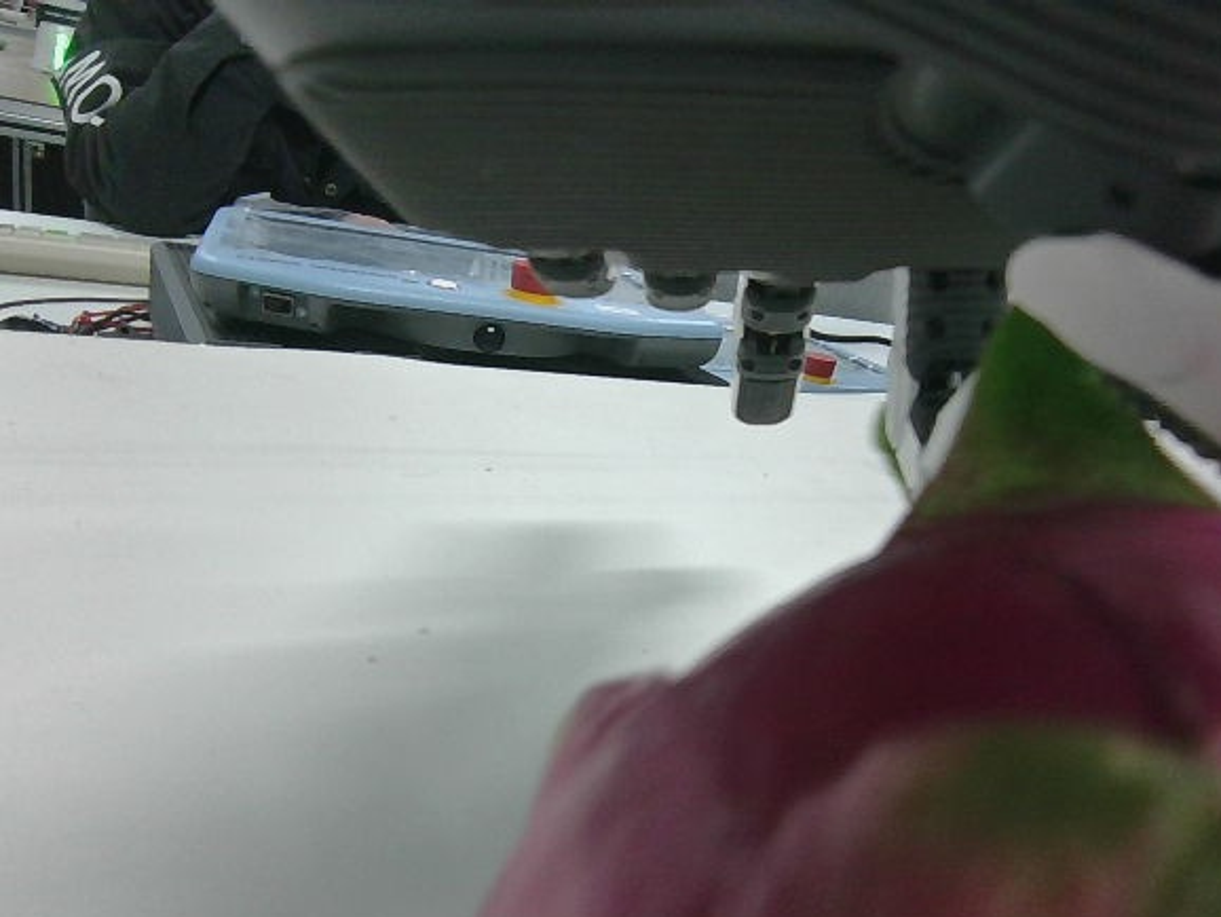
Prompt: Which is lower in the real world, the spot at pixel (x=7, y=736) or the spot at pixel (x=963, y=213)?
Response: the spot at pixel (x=7, y=736)

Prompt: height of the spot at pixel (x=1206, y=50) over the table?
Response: 14.1 centimetres

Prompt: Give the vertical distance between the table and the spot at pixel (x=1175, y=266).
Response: 12.7 centimetres

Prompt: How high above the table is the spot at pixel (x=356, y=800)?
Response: 0.0 centimetres

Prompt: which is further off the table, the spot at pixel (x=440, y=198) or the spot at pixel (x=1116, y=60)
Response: the spot at pixel (x=1116, y=60)

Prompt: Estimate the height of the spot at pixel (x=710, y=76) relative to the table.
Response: 13.3 centimetres

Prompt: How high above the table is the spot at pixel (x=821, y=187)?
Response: 12.7 centimetres

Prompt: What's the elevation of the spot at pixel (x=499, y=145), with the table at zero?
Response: 12.4 centimetres

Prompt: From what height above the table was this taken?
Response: 13.0 centimetres

